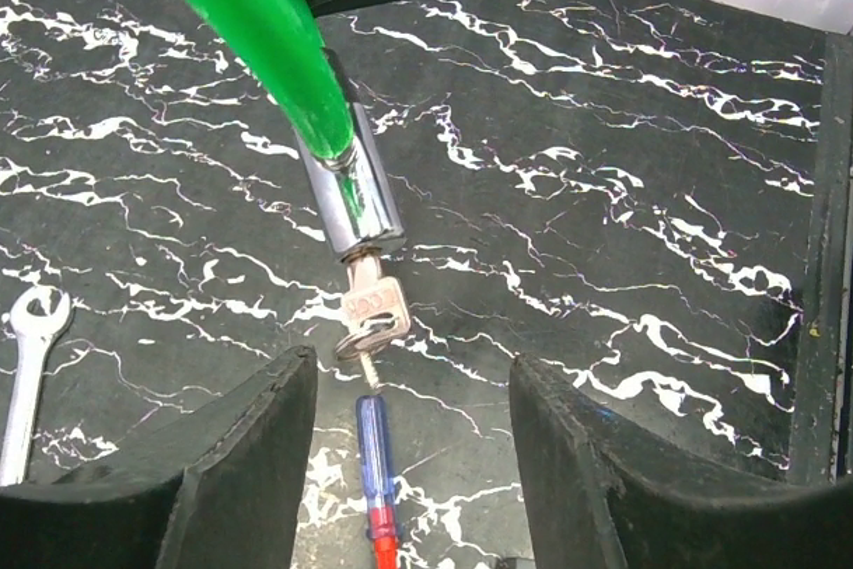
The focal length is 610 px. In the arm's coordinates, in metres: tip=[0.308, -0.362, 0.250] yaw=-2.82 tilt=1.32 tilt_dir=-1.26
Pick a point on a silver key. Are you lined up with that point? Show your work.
Silver key: pixel (373, 314)
Where the gripper would land if lowered straight down: (395, 483)
Offset right in the picture: about -0.009 m
Offset up in the picture: about 0.014 m
Picture right, in the arm's axes = (cos(yaw), sin(yaw)) = (cos(-2.82), sin(-2.82)) = (-0.949, -0.316)
Picture up, in the arm's axes = (-sin(yaw), cos(yaw)) = (0.316, -0.949)
Move = offset right * picture right + offset up * picture up = -0.009 * (-0.949, -0.316) + 0.014 * (0.316, -0.949) = (0.013, -0.010) m
Target = tip + move = (0.308, -0.362) + (0.013, -0.010) = (0.321, -0.372) m
Distance to move = sqrt(0.013^2 + (-0.010)^2) = 0.016 m
Lined up (within 0.02 m)? 0.016 < 0.02, so yes
